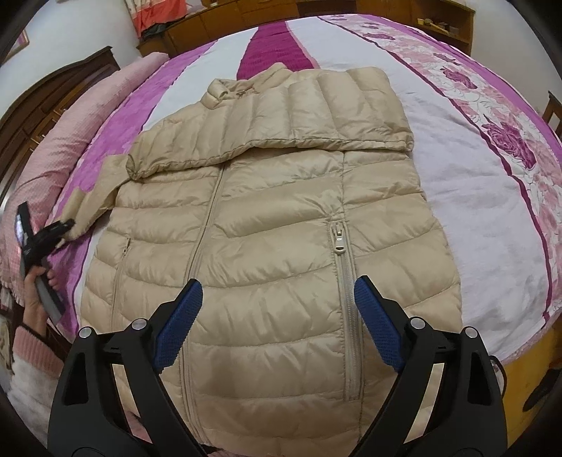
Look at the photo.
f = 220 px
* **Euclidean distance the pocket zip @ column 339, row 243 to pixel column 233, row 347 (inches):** 4.5
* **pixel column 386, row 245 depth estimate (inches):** 5.8
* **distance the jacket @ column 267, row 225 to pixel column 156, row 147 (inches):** 9.7
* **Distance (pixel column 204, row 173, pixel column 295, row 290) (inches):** 7.4
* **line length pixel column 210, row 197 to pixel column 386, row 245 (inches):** 7.2
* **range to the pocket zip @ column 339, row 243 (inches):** 6.4
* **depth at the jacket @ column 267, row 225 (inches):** 7.4
